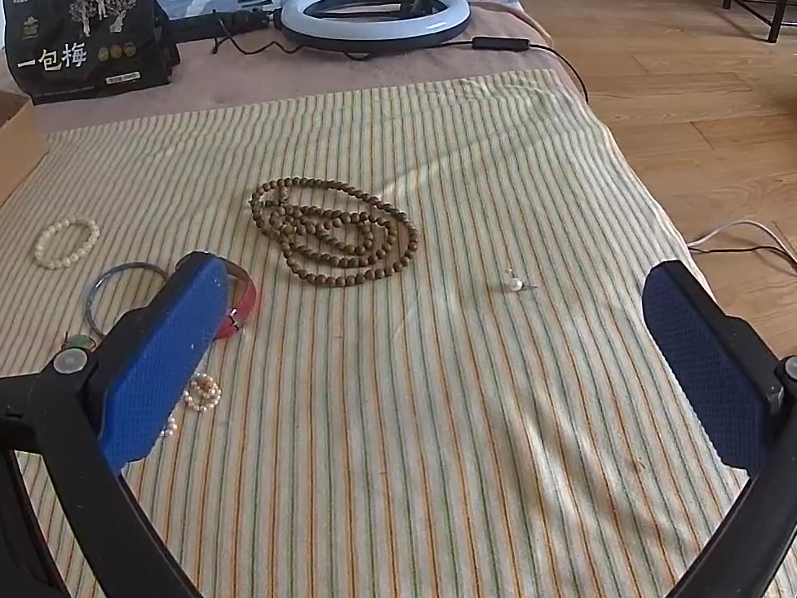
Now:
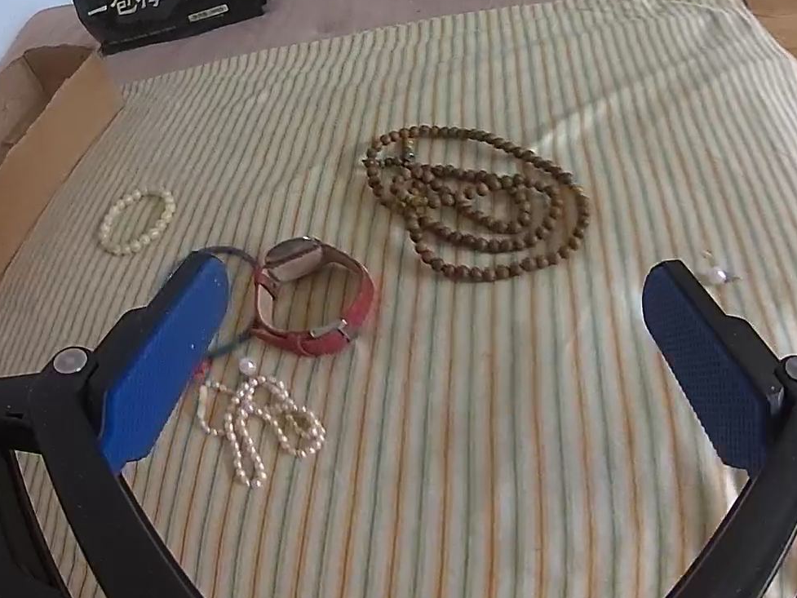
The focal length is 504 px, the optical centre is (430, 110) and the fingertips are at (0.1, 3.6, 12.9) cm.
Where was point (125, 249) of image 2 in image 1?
[57, 264]
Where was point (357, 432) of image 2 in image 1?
[245, 394]
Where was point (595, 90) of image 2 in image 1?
[431, 154]
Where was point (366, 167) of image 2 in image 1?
[251, 206]
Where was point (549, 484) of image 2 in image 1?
[388, 428]
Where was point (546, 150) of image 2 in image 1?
[388, 196]
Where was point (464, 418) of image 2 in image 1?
[323, 383]
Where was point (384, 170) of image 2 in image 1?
[265, 208]
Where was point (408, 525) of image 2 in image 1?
[284, 460]
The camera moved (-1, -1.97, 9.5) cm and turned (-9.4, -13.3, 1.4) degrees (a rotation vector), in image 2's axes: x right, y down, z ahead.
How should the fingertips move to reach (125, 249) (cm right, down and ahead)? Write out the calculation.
Match in image 1: (57, 264)
Lens distortion: too large to triangulate
Estimated depth: about 27.5 cm
Right of the camera: about -19.9 cm
Down from the camera: about 9.0 cm
Offset = (right, down, depth) - fingertips = (-19.9, 9.0, 27.5) - (0.1, 3.6, 12.9) = (-20.0, 5.4, 14.6) cm
Between the fingers? no
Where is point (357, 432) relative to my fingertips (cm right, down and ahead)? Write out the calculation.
Match in image 1: (245, 394)
Lens distortion: significant, but it mostly cancels in the depth
Without the rotation = (245, 394) rotated by (9.4, 13.3, -1.4) degrees = (383, 285)
Parallax in y = 285 - 432 = -147 px
Pixels from centre = 285 - 110 = 175 px
Depth = (focal length * move down - pixels from centre * move ahead) / parallax = (504 * (-1.97) - 175 * 9.5) / (-147) = (-992.88 - 1662.5) / (-147) = -2655.38 / (-147) = 18.1 cm
Right of the camera: about -3.1 cm
Down from the camera: about 13.7 cm
Offset = (right, down, depth) - fingertips = (-3.1, 13.7, 18.1) - (0.1, 3.6, 12.9) = (-3.2, 10.1, 5.2) cm
Between the fingers? no
